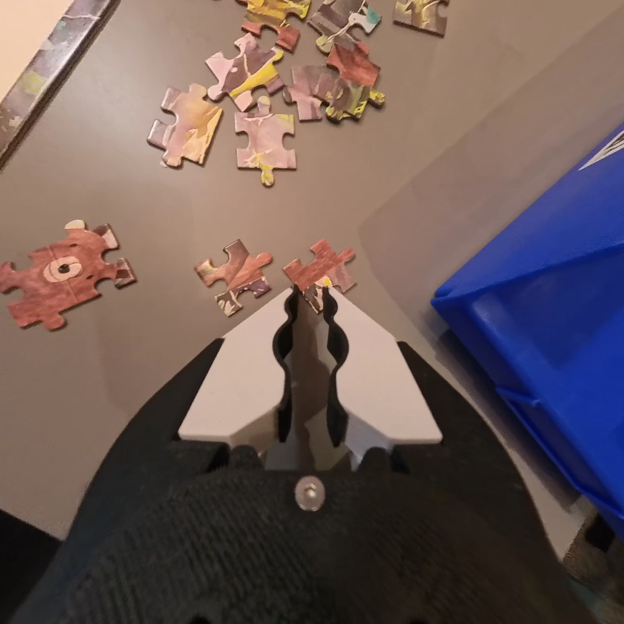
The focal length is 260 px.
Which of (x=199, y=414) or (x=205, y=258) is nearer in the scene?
(x=199, y=414)

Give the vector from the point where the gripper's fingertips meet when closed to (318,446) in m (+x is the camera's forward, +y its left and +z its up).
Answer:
(0.007, -0.004, -0.096)

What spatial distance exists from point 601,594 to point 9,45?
2.034m

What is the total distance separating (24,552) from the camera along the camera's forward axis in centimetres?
19.2

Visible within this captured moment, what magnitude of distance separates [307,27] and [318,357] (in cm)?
19.8

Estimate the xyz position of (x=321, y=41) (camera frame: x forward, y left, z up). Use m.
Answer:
(0.156, -0.006, 0.161)

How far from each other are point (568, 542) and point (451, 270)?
206mm

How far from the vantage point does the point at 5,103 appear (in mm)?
136

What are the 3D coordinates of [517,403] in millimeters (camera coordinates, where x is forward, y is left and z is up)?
(141, -110, -49)

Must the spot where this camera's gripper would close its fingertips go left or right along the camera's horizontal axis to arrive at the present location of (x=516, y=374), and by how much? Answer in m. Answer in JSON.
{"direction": "right", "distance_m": 0.095}

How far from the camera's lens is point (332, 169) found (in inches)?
6.24

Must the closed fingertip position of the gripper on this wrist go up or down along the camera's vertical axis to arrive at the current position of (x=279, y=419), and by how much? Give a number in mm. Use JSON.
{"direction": "down", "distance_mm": 43}

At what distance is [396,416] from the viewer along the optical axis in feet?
0.224

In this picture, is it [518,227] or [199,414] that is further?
[518,227]

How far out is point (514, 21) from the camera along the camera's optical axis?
17.0 cm

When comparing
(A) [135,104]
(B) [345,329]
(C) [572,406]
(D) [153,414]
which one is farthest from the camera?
(A) [135,104]

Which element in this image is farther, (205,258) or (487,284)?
(205,258)

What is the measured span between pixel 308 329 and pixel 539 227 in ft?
0.411

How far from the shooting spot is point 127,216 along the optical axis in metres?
0.145

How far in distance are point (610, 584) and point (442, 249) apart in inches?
71.36

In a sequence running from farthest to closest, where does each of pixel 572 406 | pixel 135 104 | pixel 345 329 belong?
1. pixel 135 104
2. pixel 572 406
3. pixel 345 329

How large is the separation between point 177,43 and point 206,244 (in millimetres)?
113

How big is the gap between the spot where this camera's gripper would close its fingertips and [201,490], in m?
0.115

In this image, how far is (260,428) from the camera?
0.220 ft

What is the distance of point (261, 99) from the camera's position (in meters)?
0.152

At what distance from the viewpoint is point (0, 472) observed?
0.453ft

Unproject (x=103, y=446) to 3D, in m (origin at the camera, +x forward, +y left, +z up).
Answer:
(0.145, 0.115, -0.074)
